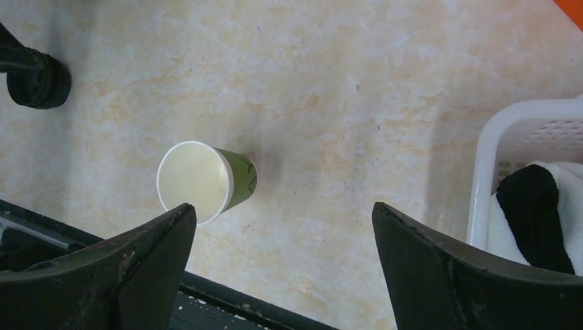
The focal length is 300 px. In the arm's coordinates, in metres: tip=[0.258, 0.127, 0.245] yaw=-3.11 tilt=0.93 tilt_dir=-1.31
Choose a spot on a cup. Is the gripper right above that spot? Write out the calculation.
Cup: at (207, 174)
Spot straight below the gripper: (341, 189)
Gap right in the image ≈ -0.168 m
Gap up in the image ≈ 0.016 m
Image right, in the arm's axes = (cos(yaw), sin(yaw)) = (cos(-3.11), sin(-3.11)) = (-1.000, -0.032)
Image up, in the arm's axes = (-sin(yaw), cos(yaw)) = (0.032, -1.000)
Move = gap right * image right + gap up * image up = -0.168 * (-1.000, -0.032) + 0.016 * (0.032, -1.000) = (0.169, -0.011) m
Target = tip + move = (0.258, 0.127) + (0.169, -0.011) = (0.427, 0.116) m
Distance to move = sqrt(0.169^2 + (-0.011)^2) = 0.169 m
Lined up (within 0.02 m)? 0.169 >= 0.02, so no
